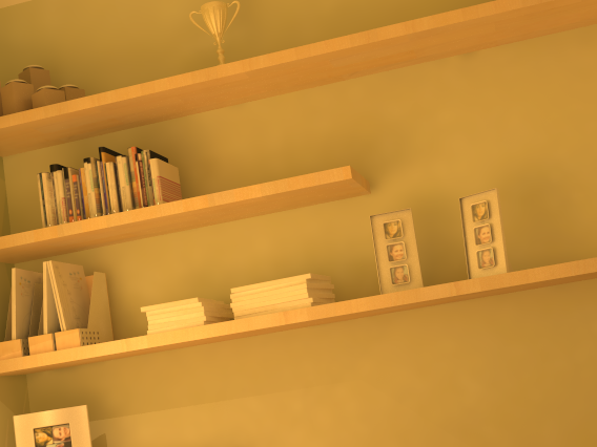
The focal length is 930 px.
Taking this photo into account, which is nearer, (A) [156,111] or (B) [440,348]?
(B) [440,348]

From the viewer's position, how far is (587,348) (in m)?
2.84

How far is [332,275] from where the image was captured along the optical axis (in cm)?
308

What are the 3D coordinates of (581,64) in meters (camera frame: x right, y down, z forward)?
(0.90, -0.51, 2.95)

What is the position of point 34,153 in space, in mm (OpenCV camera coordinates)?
(-959, -253, 3438)

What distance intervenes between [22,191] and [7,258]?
0.93ft

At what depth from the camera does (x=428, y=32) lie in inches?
111

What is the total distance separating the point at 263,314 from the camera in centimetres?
288

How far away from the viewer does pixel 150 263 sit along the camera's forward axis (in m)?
3.26

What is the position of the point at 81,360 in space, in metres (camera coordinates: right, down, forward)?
(-0.70, 0.44, 3.01)

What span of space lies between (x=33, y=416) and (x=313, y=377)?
92cm

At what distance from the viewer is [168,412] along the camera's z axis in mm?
3176

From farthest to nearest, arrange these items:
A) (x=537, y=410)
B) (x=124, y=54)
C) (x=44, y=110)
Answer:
(x=124, y=54)
(x=44, y=110)
(x=537, y=410)

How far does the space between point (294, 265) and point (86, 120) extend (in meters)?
0.86

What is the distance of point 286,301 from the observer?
284 cm

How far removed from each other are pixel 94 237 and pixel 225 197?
0.52 meters

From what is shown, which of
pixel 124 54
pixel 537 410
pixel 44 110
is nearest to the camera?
pixel 537 410

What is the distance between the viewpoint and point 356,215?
309 centimetres

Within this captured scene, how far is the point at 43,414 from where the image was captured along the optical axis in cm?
304

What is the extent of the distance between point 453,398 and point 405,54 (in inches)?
43.6

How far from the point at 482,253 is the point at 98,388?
1.43 metres

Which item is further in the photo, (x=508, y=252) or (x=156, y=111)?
(x=156, y=111)

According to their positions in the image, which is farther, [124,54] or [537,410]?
[124,54]
